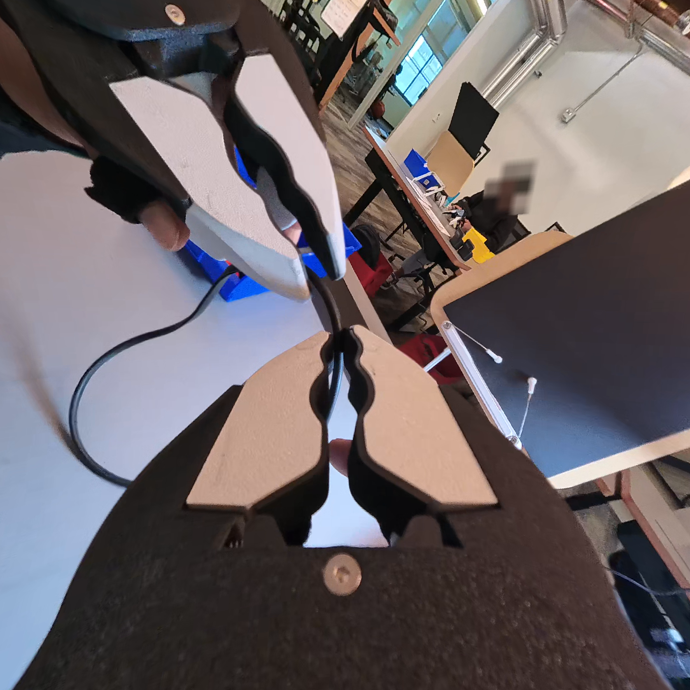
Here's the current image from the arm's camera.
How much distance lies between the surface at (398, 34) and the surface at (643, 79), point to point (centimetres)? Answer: My estimate is 321.5 centimetres.
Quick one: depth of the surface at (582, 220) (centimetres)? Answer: Looks like 386.1 centimetres.
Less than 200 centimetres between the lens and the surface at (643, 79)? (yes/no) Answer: no
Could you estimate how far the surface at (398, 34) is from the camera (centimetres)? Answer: Its depth is about 475.4 centimetres.
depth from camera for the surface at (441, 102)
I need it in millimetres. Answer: Around 4564 millimetres.
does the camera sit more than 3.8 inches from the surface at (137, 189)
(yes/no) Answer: yes
